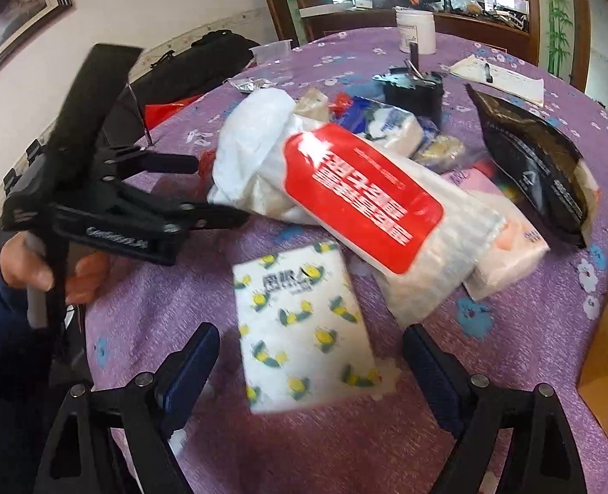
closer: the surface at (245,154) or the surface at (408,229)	the surface at (408,229)
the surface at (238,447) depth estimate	3.6 in
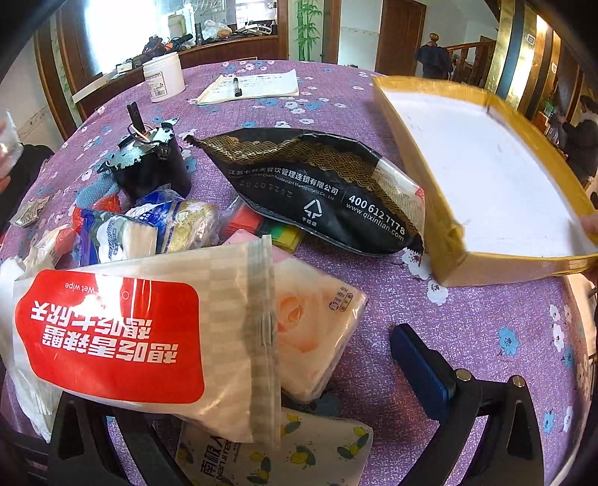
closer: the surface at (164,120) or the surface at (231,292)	the surface at (231,292)
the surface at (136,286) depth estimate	2.5 in
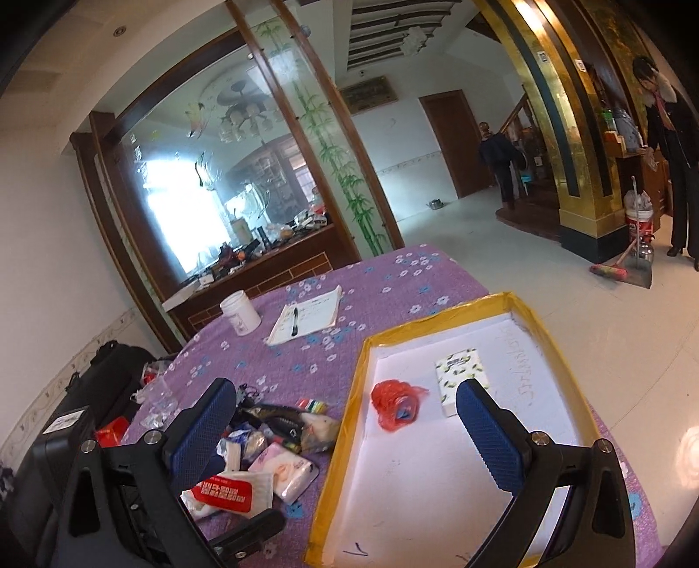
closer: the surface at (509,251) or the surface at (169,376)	the surface at (169,376)
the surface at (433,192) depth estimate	171.5 in
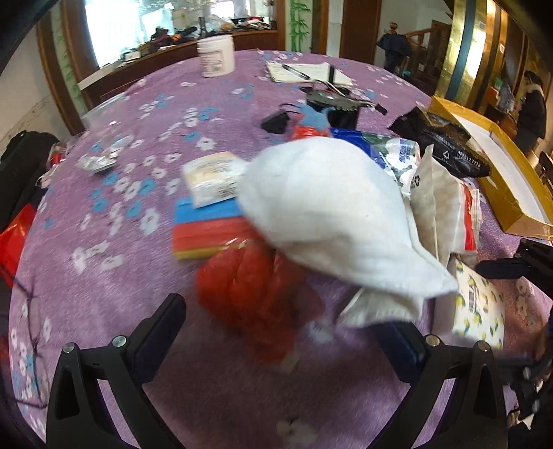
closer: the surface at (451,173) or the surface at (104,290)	the surface at (104,290)
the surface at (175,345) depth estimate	4.1 in
